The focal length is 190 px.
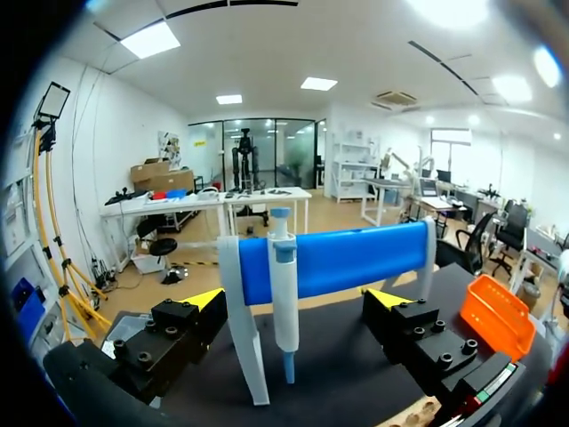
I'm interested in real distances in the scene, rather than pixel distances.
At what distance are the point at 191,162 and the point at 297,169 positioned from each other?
3344 mm

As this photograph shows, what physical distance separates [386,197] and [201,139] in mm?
5574

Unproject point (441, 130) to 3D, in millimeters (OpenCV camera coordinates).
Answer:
(4637, -2926, 4061)

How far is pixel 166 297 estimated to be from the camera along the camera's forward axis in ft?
4.38

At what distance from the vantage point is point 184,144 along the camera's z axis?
14.409 feet

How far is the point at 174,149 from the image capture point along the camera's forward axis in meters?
3.72

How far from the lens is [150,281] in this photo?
4.895 feet

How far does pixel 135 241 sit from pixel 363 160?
4.99 metres

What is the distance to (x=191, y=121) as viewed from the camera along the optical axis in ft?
14.77

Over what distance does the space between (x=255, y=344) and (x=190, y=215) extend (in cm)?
368.8

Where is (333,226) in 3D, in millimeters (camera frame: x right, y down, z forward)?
(641, 56, 3030)

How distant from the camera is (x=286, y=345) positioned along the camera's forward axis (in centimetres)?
16.3

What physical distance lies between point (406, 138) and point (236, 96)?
486.8 centimetres

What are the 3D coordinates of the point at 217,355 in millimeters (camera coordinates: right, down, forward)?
(-153, 263, 285)

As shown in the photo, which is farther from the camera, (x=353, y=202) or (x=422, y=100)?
(x=353, y=202)

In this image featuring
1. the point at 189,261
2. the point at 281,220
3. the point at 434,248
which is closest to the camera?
the point at 281,220

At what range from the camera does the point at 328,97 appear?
3.70 meters

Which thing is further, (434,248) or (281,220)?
(434,248)

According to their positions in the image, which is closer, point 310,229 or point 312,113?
point 310,229

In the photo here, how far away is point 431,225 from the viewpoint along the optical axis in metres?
0.23

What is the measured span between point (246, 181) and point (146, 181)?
168.6 cm

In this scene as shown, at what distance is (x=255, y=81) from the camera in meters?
2.77

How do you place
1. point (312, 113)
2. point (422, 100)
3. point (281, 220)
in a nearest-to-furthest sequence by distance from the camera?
point (281, 220)
point (422, 100)
point (312, 113)
